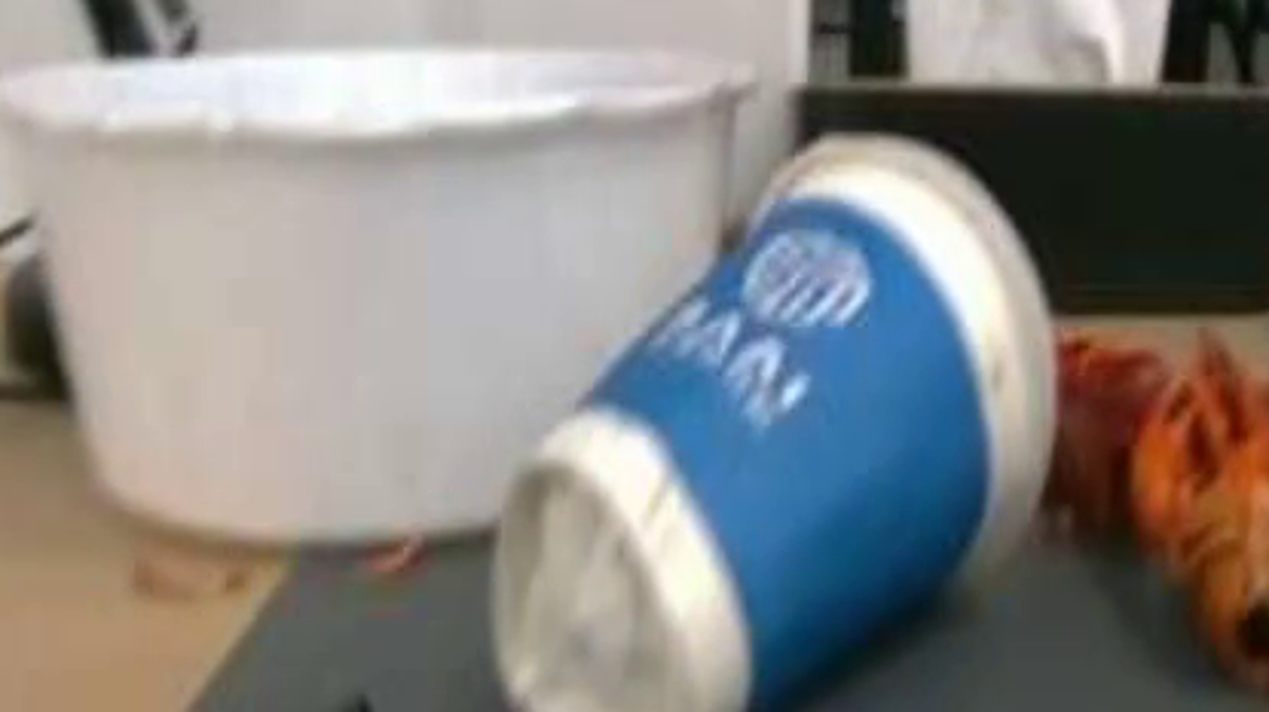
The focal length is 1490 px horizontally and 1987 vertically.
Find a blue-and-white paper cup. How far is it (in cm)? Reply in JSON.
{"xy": [824, 444], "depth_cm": 31.4}
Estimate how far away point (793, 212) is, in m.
0.350
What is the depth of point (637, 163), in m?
0.411
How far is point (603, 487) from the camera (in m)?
0.286
